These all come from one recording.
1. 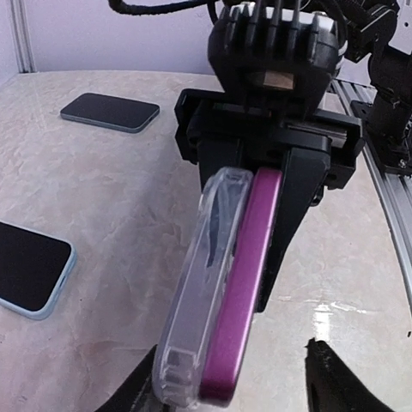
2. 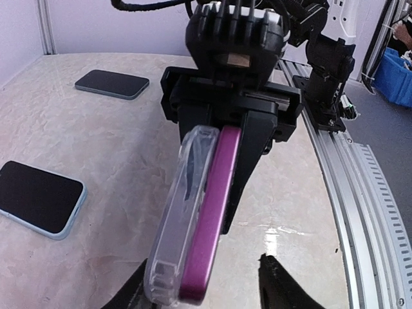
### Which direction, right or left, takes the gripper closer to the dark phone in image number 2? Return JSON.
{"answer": "left"}

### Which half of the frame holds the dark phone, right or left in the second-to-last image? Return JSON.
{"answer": "left"}

